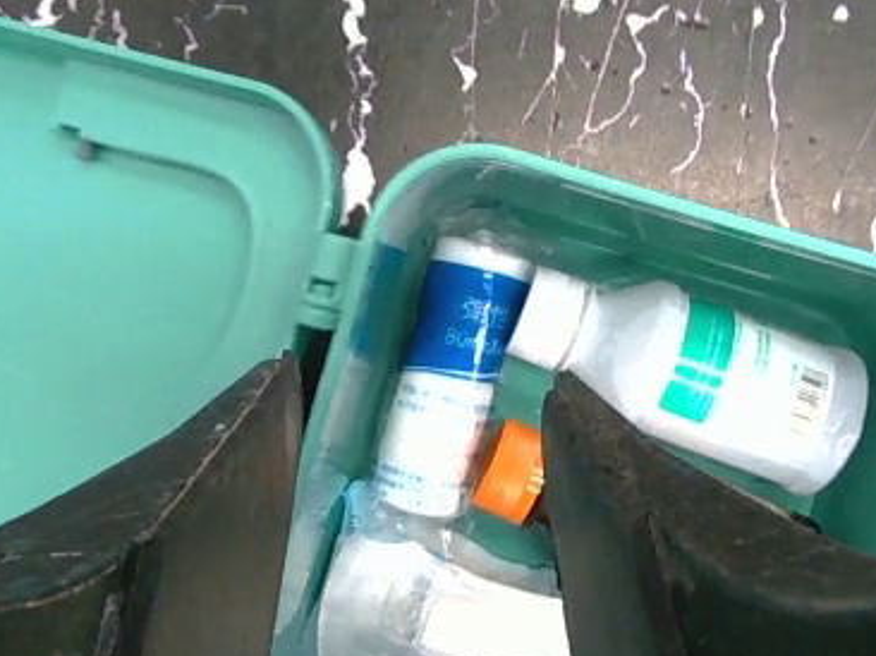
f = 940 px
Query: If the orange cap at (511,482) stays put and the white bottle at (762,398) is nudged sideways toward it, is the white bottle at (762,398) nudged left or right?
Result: left
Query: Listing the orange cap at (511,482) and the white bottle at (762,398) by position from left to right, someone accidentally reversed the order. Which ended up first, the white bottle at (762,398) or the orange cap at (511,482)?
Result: the white bottle
